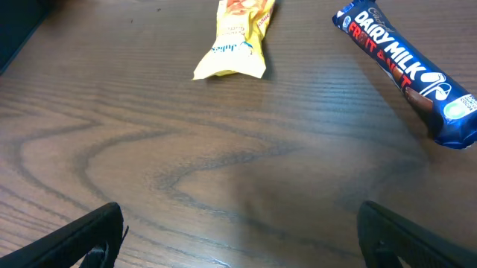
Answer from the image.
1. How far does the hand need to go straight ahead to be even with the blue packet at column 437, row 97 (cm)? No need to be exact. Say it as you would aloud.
Seven centimetres.
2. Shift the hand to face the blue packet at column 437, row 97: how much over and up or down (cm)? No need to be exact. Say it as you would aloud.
Right: thirteen centimetres, up: three centimetres.
